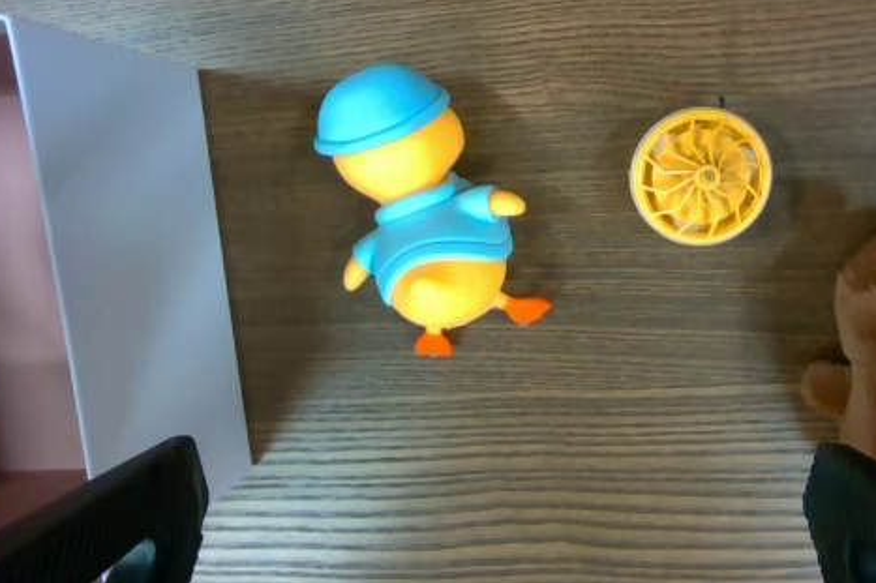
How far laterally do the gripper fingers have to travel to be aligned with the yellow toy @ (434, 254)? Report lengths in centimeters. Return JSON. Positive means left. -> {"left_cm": 2.8}
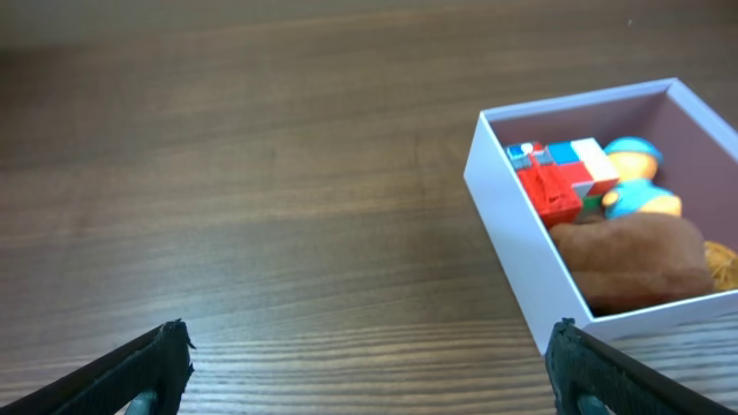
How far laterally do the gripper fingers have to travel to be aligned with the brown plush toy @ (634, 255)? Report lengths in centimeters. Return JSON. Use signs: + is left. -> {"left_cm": -18.5}
